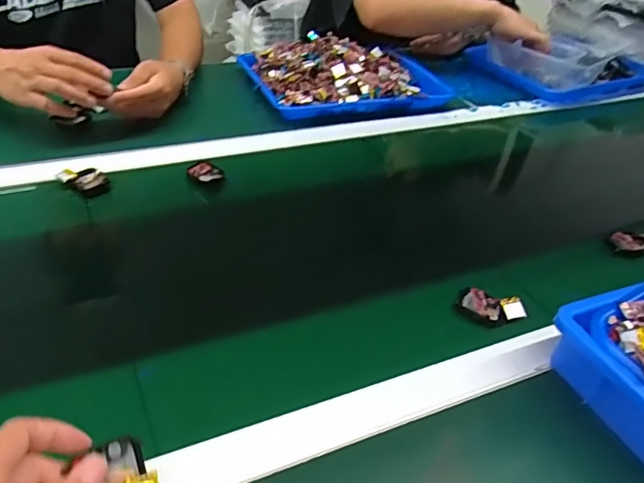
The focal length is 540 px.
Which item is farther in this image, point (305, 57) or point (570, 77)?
point (570, 77)

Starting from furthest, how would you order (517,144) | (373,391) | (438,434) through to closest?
(517,144) → (373,391) → (438,434)

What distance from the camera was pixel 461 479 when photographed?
16.33 inches

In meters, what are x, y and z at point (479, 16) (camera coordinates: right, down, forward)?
(0.278, -0.400, 0.989)

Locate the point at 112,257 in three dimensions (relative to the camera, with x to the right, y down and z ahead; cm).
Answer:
(-43.2, 3.4, 109.0)

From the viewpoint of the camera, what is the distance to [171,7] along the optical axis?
978 mm

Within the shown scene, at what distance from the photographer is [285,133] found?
83.6 centimetres

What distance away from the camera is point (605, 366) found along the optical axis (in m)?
0.45

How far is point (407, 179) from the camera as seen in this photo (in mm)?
1475

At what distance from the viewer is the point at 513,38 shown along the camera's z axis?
3.370 ft

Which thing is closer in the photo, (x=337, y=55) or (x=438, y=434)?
(x=438, y=434)

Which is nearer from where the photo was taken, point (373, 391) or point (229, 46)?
point (373, 391)

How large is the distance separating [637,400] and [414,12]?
2.514 feet

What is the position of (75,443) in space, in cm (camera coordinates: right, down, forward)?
(-14.8, 12.2, 31.7)

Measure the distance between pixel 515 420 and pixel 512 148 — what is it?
2.13m

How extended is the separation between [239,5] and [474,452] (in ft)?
7.53

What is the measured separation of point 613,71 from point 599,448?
2.974ft

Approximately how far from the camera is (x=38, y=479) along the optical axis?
0.977 feet

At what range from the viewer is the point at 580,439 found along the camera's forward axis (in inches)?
19.08

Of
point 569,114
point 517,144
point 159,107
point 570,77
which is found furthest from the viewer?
point 517,144

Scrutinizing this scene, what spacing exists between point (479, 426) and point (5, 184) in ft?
1.89

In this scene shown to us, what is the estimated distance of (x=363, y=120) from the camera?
0.90m
